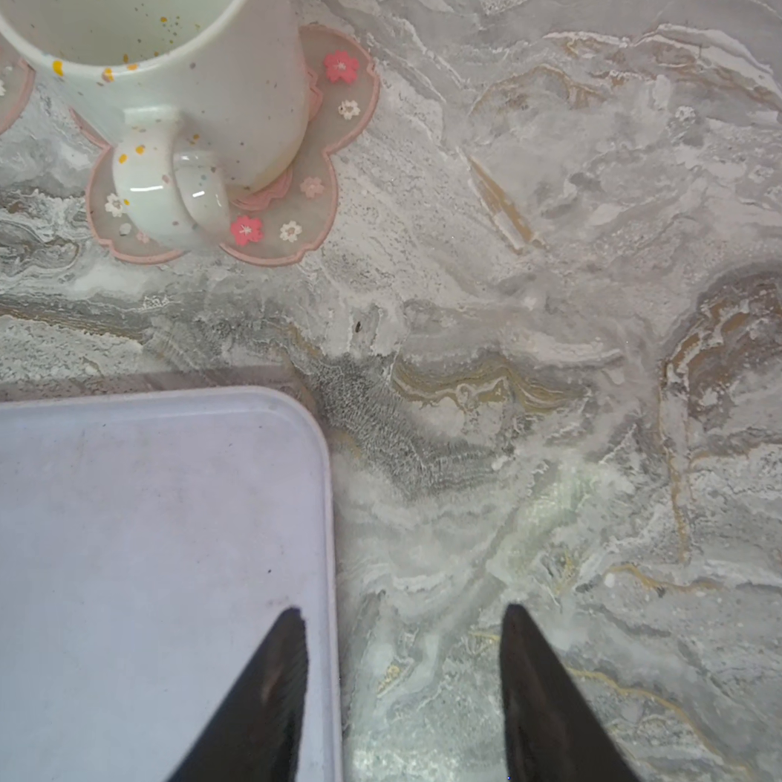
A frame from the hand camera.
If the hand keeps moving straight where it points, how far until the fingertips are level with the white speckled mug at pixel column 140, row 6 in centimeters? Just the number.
19.2
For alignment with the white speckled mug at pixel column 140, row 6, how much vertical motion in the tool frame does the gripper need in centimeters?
11.4 up
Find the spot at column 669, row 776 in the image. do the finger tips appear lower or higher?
higher
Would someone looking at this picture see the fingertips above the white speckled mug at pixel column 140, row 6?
no
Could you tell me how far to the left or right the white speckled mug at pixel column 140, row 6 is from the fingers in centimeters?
10.7 to the left
